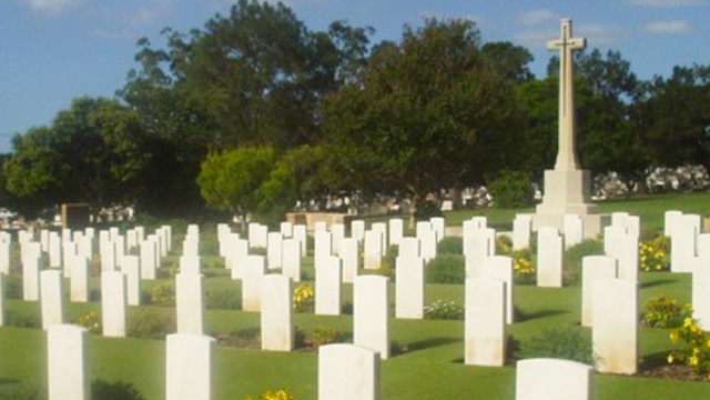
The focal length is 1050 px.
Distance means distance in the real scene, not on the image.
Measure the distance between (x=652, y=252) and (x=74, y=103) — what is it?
111 ft

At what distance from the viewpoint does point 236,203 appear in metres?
40.1

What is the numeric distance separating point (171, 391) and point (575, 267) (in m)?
12.1

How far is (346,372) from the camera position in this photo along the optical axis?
7.57 m

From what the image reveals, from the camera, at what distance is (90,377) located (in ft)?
30.6

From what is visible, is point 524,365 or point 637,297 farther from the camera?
point 637,297

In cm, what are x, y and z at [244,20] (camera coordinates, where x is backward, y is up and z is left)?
(-6473, 1102, 679)

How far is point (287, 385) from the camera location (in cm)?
1094

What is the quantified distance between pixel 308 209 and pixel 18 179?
18.1m

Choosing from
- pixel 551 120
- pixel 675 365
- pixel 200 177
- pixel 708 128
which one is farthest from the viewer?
pixel 708 128

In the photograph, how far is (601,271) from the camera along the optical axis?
13.6 metres

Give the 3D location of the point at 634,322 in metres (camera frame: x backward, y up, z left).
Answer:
(-10.75, -1.25, -2.83)

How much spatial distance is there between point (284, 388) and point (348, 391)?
10.9 feet

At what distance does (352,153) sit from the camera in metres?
36.2

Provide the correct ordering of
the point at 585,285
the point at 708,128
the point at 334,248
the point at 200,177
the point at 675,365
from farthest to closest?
the point at 708,128, the point at 200,177, the point at 334,248, the point at 585,285, the point at 675,365

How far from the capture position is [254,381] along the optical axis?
11.2m

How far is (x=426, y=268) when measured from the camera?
19491 mm

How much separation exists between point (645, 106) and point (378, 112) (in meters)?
45.5

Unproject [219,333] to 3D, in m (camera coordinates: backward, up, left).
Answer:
(-14.56, -1.86, 1.89)

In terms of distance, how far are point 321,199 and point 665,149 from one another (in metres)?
27.9

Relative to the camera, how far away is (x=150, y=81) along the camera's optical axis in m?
62.1

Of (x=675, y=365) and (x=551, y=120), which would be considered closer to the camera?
(x=675, y=365)

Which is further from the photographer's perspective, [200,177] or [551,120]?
[551,120]
